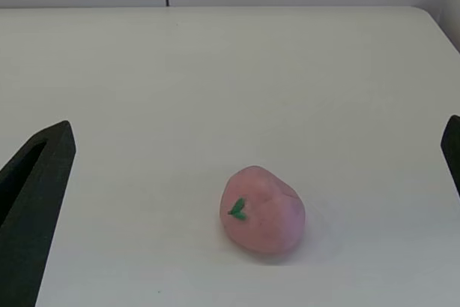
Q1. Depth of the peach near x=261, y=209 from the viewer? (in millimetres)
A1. The distance from the camera to the peach near x=261, y=209 is 332 mm.

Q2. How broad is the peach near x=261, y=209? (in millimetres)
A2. In reality, the peach near x=261, y=209 is 65 mm wide.

